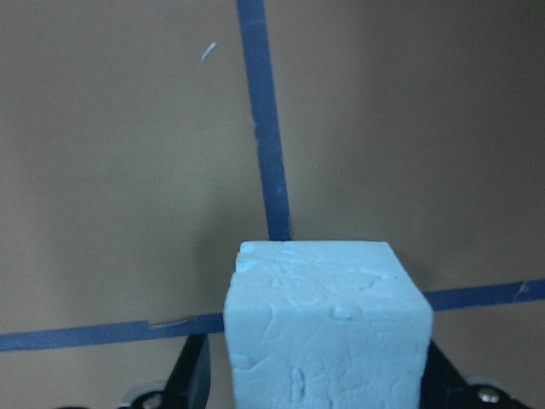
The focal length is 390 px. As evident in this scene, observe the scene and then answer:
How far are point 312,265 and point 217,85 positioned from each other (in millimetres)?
78

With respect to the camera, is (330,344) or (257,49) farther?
(257,49)

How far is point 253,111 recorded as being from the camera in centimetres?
15.5

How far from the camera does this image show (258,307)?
11.3 centimetres

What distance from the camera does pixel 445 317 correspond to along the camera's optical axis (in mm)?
176

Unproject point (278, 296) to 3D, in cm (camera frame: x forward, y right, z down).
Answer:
(11.8, 0.1, 2.7)

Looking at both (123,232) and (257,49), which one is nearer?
(257,49)

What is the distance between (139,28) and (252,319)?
0.115 m

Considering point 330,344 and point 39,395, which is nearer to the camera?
point 330,344

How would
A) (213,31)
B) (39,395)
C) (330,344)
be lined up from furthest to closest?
(39,395) → (213,31) → (330,344)

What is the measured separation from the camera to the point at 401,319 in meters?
0.111

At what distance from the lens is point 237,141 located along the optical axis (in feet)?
0.520

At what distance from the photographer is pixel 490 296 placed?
0.173 metres

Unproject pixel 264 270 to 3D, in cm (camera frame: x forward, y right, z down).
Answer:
(13.3, -0.3, 2.2)

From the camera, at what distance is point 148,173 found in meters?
0.163

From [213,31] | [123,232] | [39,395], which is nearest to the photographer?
[213,31]

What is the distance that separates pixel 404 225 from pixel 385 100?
0.170 feet

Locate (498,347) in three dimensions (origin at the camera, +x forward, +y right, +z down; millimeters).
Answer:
(179, 102, 64)

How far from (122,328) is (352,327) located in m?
0.118

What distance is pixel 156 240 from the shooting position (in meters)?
0.170

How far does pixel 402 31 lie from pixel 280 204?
80mm

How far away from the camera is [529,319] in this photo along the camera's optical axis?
0.574ft
